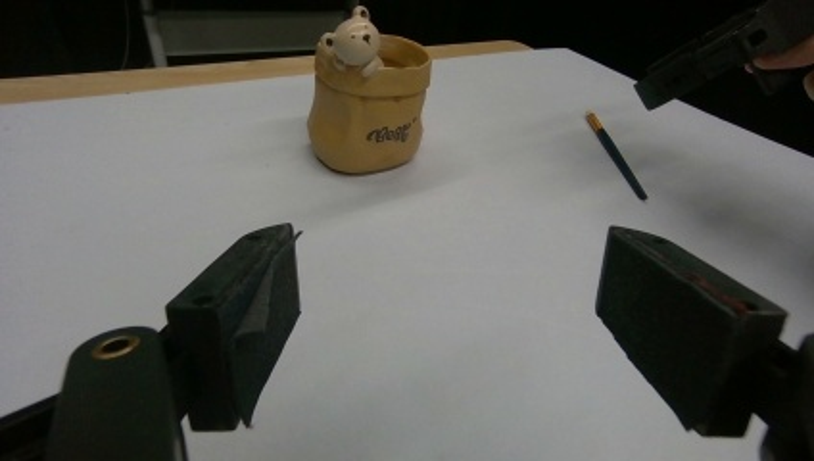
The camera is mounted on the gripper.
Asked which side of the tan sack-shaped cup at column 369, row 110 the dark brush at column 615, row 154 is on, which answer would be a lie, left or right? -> left
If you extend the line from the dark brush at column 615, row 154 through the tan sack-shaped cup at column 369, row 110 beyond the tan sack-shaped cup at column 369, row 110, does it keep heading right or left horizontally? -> left
